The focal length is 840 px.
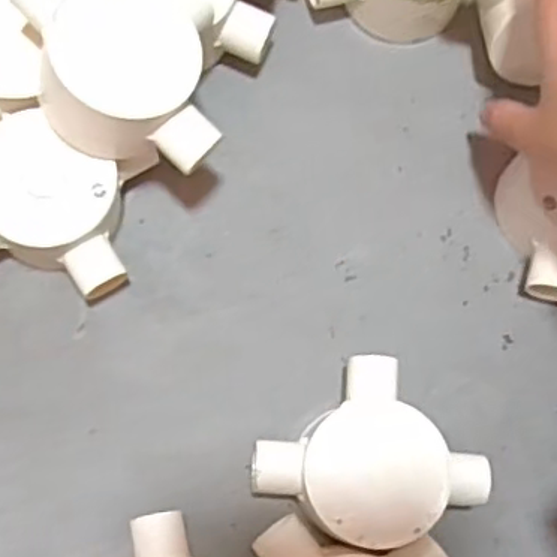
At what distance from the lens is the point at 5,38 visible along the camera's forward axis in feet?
1.26

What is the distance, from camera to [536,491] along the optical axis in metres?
0.41

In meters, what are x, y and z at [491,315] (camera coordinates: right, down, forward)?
(0.107, 0.019, 0.426)

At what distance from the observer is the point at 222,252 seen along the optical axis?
420mm

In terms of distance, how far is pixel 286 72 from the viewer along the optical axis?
0.45 meters

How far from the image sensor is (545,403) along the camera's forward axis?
42.0 cm

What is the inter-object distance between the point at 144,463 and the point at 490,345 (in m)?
0.18

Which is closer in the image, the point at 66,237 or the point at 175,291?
the point at 66,237

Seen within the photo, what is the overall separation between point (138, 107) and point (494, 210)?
0.636 feet

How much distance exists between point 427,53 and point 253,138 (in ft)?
0.34

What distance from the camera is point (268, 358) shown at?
0.41 m

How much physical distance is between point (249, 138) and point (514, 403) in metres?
0.19

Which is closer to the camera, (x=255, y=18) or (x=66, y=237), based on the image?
(x=66, y=237)

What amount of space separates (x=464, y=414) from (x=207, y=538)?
14.0 cm

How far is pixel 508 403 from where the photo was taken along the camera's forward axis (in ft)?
1.37

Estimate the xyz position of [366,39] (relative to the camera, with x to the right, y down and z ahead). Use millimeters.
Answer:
(45, -124, 454)

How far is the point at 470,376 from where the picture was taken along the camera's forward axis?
0.42 meters

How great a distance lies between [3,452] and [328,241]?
18.9cm

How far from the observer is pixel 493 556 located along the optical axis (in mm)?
402

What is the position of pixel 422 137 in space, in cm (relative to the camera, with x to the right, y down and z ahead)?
(7.4, -7.2, 44.2)
